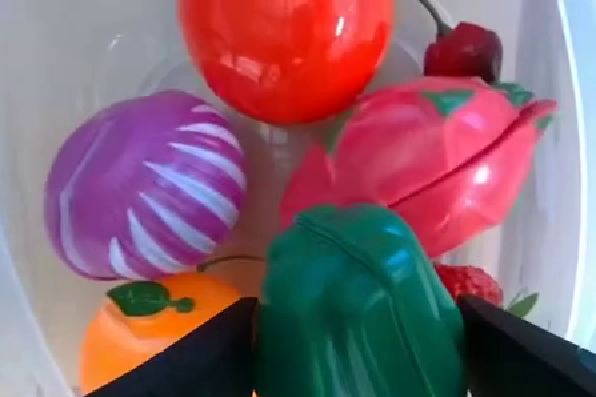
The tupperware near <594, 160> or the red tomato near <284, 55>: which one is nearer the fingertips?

The jaws are nearer to one of the tupperware near <594, 160> and the red tomato near <284, 55>, namely the red tomato.

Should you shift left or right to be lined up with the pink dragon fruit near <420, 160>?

In this image, the pink dragon fruit near <420, 160> sits on the gripper's right.

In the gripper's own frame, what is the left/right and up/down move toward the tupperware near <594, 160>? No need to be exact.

The sideways and vertical offset from the gripper's axis to the tupperware near <594, 160> is 8 cm right and 3 cm up.

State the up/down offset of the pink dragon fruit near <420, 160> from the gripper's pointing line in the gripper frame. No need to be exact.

Relative to where the jaws point in the wrist view, the pink dragon fruit near <420, 160> is 4 cm up.

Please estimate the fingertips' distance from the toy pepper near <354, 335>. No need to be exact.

The Euclidean distance from the gripper fingertips to the toy pepper near <354, 335> is 3 cm.

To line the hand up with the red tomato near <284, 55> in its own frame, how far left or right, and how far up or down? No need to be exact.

To center the red tomato near <284, 55> on the tool axis, the gripper moves 2 cm left and 6 cm up.

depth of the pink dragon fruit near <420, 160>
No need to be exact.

The depth at the pink dragon fruit near <420, 160> is 11 cm.

